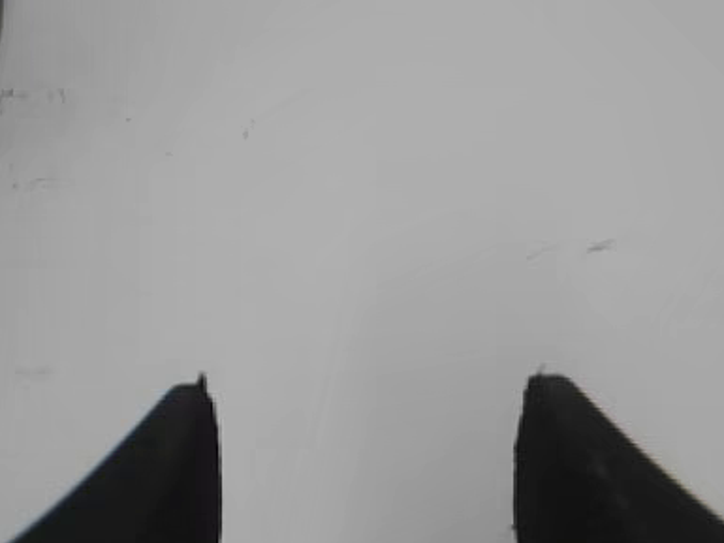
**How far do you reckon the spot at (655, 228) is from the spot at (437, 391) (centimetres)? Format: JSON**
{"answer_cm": 12.4}

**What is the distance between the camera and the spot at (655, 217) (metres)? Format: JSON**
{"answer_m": 0.401}

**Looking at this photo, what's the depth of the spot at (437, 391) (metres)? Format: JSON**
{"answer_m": 0.358}

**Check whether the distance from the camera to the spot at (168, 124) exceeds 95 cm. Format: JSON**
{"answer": false}

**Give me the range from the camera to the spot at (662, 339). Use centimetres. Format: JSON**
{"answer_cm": 36.8}

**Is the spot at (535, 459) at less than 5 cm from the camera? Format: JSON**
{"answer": false}

